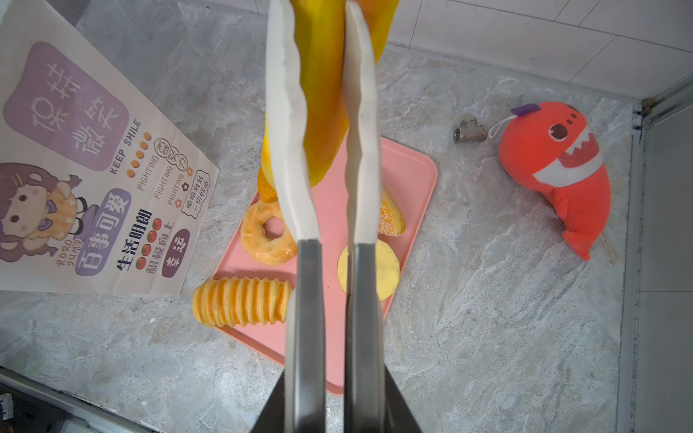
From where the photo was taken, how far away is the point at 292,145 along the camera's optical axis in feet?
0.236

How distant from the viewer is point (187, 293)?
0.396m

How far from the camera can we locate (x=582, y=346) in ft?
1.176

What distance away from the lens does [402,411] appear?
6.4cm

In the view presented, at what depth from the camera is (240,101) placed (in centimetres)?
46.6

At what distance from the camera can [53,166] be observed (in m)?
0.207

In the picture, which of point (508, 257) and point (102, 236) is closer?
point (102, 236)

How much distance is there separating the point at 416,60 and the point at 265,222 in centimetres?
40.9

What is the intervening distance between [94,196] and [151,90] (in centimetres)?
34.9

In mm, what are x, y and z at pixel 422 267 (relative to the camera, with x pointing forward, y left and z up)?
(389, -142, -51)

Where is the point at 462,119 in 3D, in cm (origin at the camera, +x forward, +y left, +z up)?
(43.9, -23.4, 19.3)

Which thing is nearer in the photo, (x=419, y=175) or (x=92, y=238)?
(x=92, y=238)

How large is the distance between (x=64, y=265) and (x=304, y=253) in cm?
29.7

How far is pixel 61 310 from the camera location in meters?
0.399

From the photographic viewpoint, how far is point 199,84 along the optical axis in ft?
1.567

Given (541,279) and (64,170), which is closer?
(64,170)

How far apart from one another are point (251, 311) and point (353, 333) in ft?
1.012

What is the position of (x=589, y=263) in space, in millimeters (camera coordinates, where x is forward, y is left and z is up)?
(381, -403, -42)

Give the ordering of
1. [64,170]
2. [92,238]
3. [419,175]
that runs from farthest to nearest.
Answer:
1. [419,175]
2. [92,238]
3. [64,170]

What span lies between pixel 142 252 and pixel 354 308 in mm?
347

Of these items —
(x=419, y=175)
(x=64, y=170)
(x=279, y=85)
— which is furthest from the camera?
(x=419, y=175)

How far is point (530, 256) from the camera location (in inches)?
15.24

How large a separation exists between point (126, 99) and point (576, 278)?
64.3 centimetres
